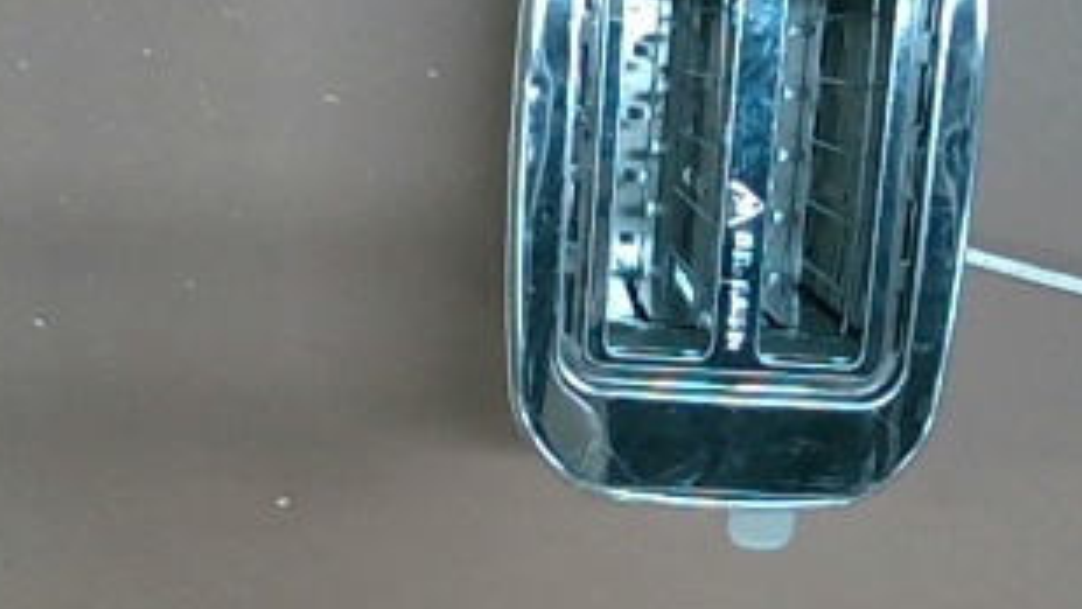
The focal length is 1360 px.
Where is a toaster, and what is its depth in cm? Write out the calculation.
Location: (754, 176)
Edge pixels: (514, 121), (975, 154)
Apparent size = √((975 - 514)² + (154 - 121)²) = 462 px
Real size ≈ 15.4 cm
Distance from the camera = focal length · real size / apparent size = 1360 · 15.4 / 462 = 45.3 cm
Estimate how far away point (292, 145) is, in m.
0.620
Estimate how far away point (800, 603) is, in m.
0.660
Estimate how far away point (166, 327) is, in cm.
63.4
